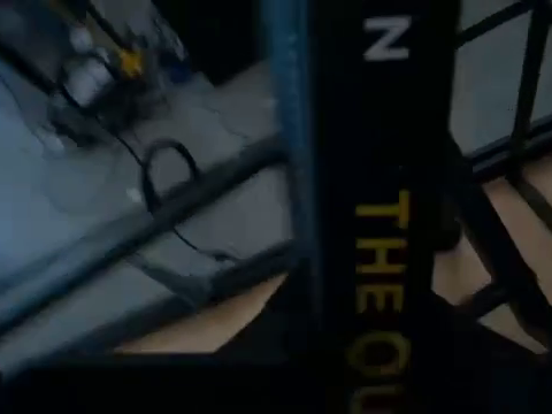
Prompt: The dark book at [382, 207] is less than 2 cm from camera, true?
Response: no

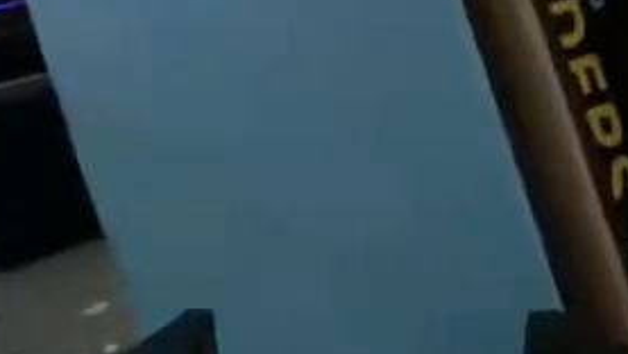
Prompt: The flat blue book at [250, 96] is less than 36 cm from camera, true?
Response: yes

